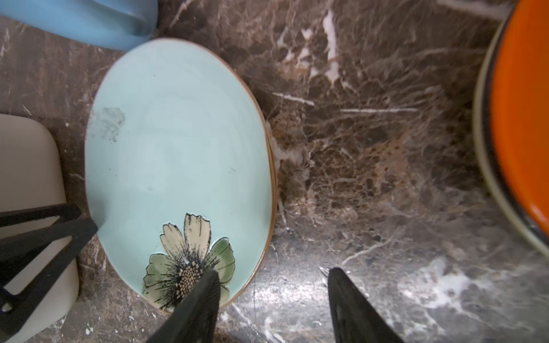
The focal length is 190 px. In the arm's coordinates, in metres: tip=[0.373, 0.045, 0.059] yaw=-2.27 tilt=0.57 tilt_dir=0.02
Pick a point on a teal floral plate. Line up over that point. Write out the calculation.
Teal floral plate: pixel (181, 181)
Spot straight below the gripper: (297, 243)
Error right in the picture ~ -0.097 m
Error up in the picture ~ 0.038 m
Picture right, in the arm's axes = (cos(yaw), sin(yaw)) = (cos(-2.27), sin(-2.27)) = (-0.644, -0.765)
Picture up, in the arm's axes = (-sin(yaw), cos(yaw)) = (0.765, -0.644)
Move = error right * picture right + error up * picture up = -0.097 * (-0.644, -0.765) + 0.038 * (0.765, -0.644) = (0.092, 0.050) m
Target = tip + move = (0.373, 0.045) + (0.092, 0.050) = (0.465, 0.095) m
Length of the move = sqrt(0.092**2 + 0.050**2) = 0.105 m
Lined up before the move (within 0.02 m)? 0.105 >= 0.02, so no
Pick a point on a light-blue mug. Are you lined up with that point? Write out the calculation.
Light-blue mug: pixel (113, 24)
Spot straight below the gripper: (297, 243)
Error right in the picture ~ -0.129 m
Error up in the picture ~ 0.149 m
Picture right, in the arm's axes = (cos(yaw), sin(yaw)) = (cos(-2.27), sin(-2.27)) = (-0.644, -0.765)
Picture up, in the arm's axes = (-sin(yaw), cos(yaw)) = (0.765, -0.644)
Move = error right * picture right + error up * picture up = -0.129 * (-0.644, -0.765) + 0.149 * (0.765, -0.644) = (0.197, 0.003) m
Target = tip + move = (0.373, 0.045) + (0.197, 0.003) = (0.570, 0.048) m
Length of the move = sqrt(0.197**2 + 0.003**2) = 0.197 m
Lined up (within 0.02 m)? 0.197 >= 0.02, so no
